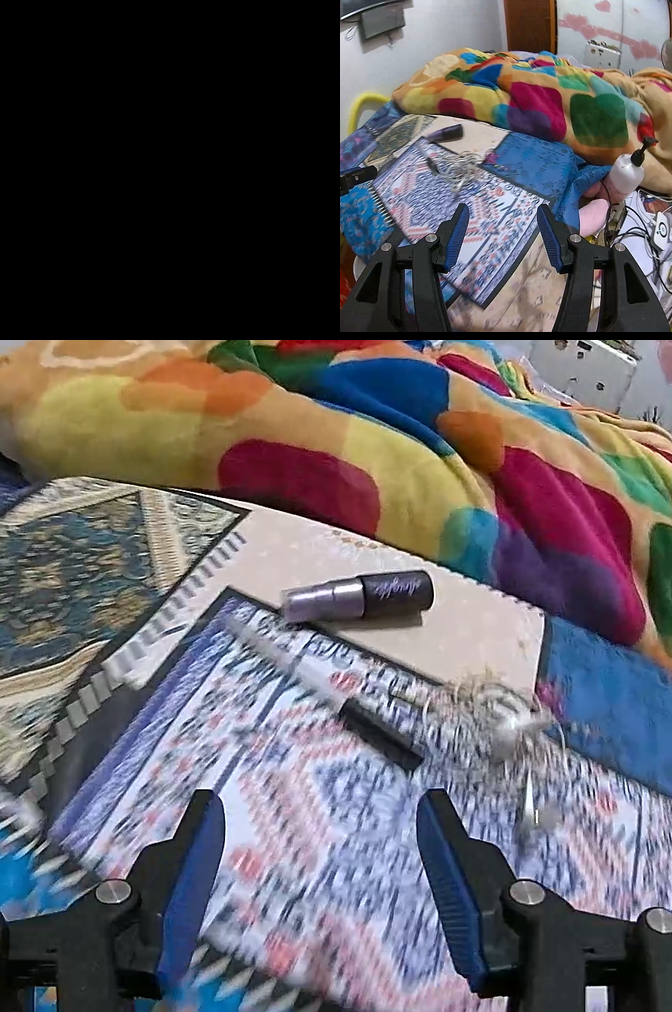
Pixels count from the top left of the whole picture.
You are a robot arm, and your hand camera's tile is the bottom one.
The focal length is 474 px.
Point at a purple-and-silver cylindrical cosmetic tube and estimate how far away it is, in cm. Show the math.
Pixel: (357, 596)
Opposite edges: (282, 603), (432, 590)
Size in pixels = sqrt((432 - 282)^2 + (603 - 590)^2) = 151 px
Actual size ≈ 8.5 cm
Depth = focal length * actual size / size in pixels = 474 * 8.5 / 151 = 26.7 cm
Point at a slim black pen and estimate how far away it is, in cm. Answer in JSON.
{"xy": [380, 726], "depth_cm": 22.5}
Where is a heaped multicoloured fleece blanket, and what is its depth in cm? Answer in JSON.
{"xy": [398, 441], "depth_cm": 35.3}
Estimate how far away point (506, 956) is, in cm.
6.3
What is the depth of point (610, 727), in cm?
25.5
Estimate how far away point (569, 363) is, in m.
1.149
